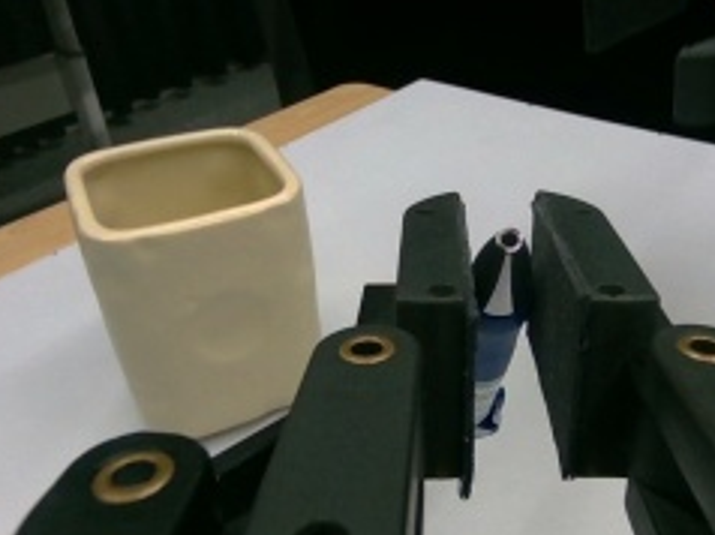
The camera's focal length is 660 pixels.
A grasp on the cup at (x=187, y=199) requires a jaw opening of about 78 millimetres.
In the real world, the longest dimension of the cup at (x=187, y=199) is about 127 millimetres.
